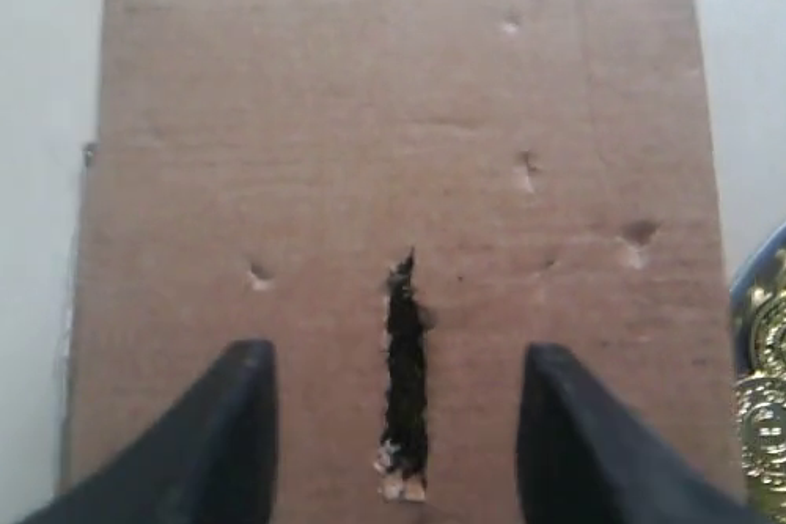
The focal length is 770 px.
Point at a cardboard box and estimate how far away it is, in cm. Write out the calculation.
Location: (494, 115)
Edge pixels: (77, 296), (721, 272)
Span in pixels = sqrt((721 - 77)**2 + (296 - 272)**2) = 644 px
Actual span ~ 13.1 cm
Distance from the camera = focal length * actual span / span in pixels = 770 * 13.1 / 644 = 15.7 cm
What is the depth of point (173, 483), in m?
0.091
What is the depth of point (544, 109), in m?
0.165
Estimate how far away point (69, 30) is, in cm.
29.4
